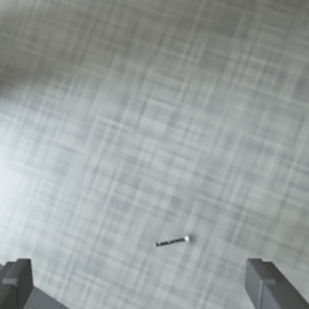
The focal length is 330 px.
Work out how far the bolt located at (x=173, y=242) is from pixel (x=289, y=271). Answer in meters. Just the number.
0.07
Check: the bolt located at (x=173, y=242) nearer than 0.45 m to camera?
yes
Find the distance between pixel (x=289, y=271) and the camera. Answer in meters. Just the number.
0.21
